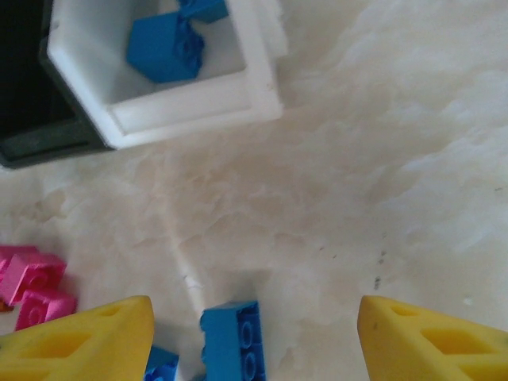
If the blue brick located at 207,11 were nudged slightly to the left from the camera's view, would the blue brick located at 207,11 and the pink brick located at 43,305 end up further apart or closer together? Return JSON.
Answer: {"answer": "closer together"}
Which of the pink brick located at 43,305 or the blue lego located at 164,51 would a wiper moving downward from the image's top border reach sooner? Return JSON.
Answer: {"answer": "the blue lego"}
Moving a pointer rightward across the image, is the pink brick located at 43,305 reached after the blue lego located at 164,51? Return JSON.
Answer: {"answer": "no"}
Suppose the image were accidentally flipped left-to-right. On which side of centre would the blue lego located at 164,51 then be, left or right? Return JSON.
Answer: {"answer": "right"}
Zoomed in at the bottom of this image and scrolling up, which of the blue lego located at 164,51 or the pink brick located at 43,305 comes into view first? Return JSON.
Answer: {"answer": "the pink brick"}
